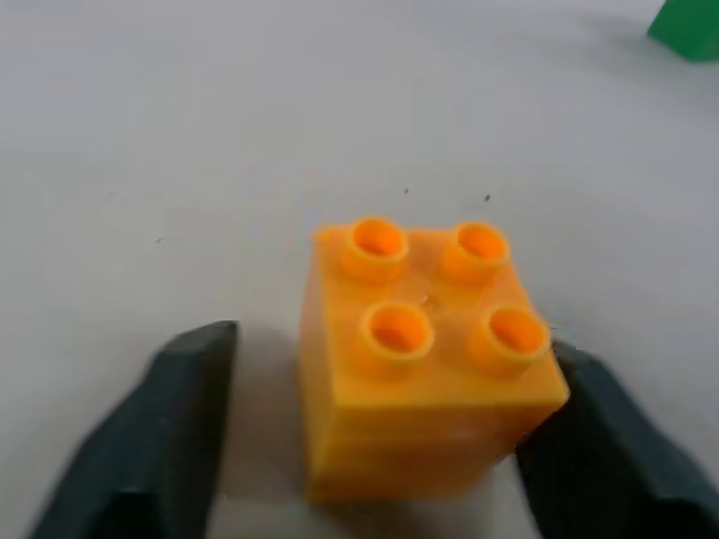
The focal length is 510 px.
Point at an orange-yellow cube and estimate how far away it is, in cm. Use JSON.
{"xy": [430, 372], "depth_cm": 6.9}
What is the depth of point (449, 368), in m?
0.070
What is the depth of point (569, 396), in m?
0.076
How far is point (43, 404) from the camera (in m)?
0.088
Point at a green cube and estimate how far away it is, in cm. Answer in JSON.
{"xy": [702, 28], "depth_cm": 21.9}
